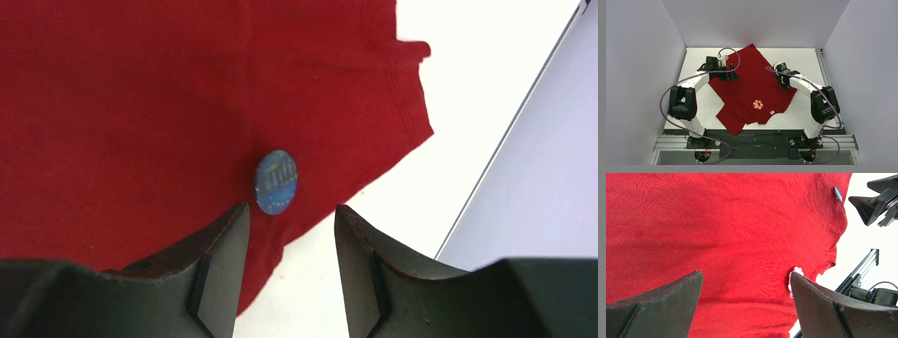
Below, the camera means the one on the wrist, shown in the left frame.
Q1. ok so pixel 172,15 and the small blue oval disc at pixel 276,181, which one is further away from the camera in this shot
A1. the small blue oval disc at pixel 276,181

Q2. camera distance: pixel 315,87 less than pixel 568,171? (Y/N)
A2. Y

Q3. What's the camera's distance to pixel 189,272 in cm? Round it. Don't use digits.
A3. seven centimetres

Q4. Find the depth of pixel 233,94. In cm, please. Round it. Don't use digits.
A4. eighteen centimetres

